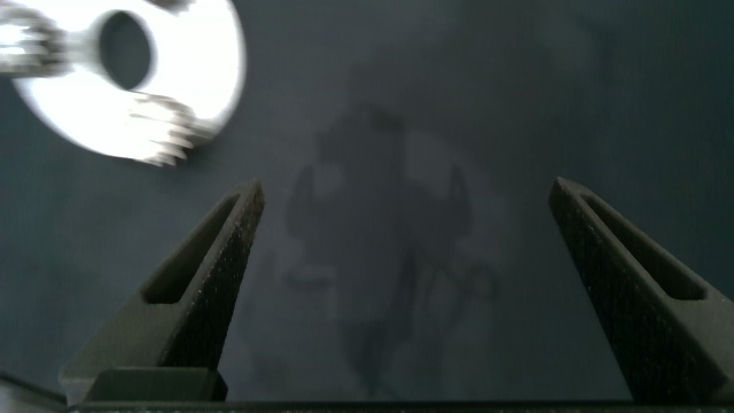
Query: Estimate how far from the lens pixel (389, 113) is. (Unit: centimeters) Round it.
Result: 25 centimeters
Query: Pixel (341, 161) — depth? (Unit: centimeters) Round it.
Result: 26 centimeters
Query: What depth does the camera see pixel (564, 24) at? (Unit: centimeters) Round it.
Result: 24 centimeters
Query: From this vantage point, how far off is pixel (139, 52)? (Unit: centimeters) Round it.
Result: 24 centimeters
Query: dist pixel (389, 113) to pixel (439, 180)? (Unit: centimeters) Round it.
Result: 6 centimeters
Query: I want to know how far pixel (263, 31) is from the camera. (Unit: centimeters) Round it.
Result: 24 centimeters
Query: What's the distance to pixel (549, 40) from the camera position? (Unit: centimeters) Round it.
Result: 25 centimeters
